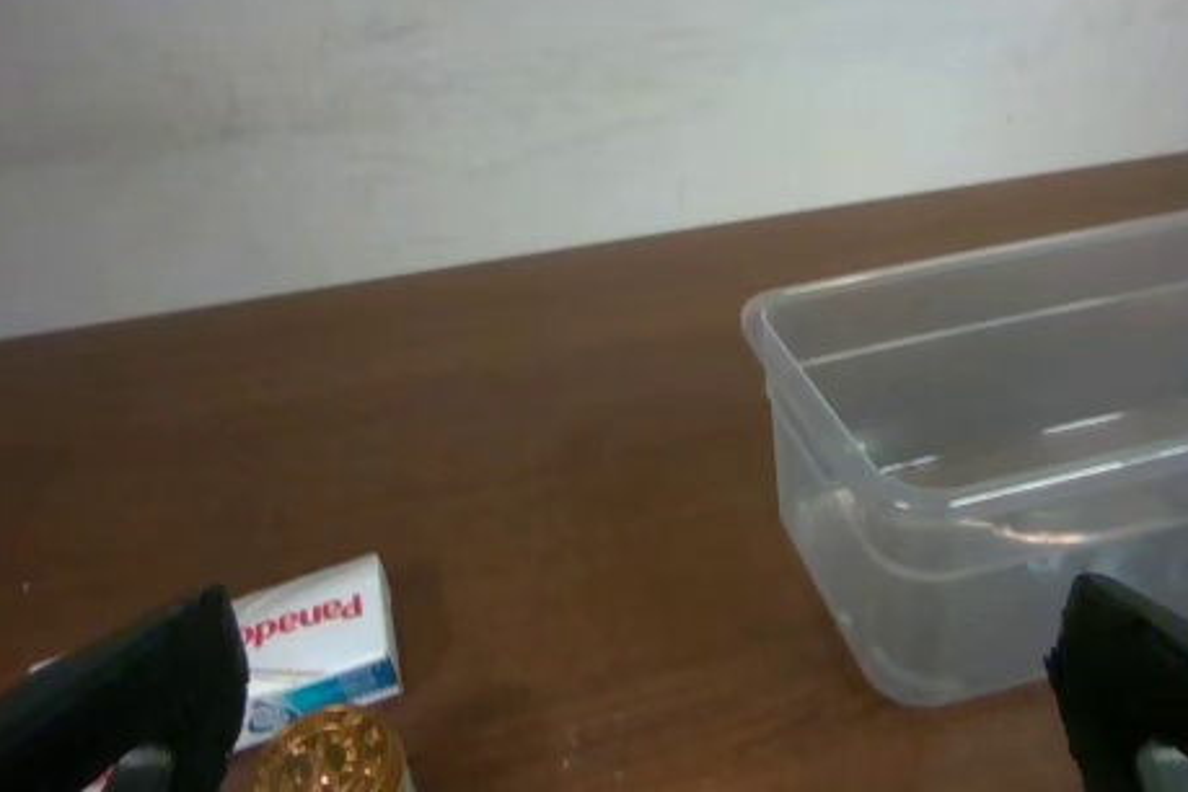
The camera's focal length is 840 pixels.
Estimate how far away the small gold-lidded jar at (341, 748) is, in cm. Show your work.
True size ~ 3.8 cm
Endpoints: (265, 748), (402, 748)
Size in the image = 402 - 265 = 137 px
Depth = focal length * true size / size in the image = 840 * 3.8 / 137 = 23.3 cm
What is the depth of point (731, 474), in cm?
38.8
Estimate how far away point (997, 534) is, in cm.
22.6
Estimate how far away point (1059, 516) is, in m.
0.223
